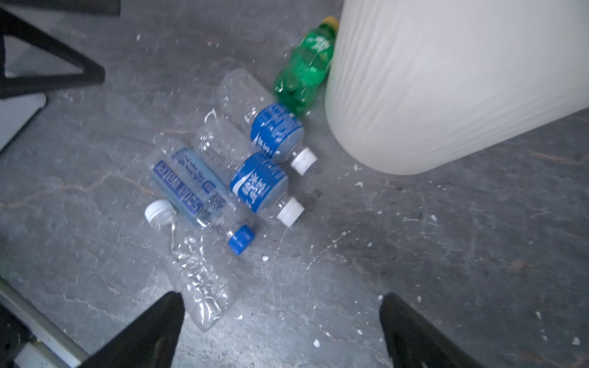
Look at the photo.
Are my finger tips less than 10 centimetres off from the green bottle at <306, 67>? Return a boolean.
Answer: false
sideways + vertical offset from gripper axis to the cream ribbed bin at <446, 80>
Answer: right by 11.5 centimetres / up by 8.4 centimetres
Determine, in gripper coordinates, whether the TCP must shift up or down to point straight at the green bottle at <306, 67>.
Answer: up
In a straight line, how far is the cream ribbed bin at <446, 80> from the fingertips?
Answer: about 17.0 centimetres
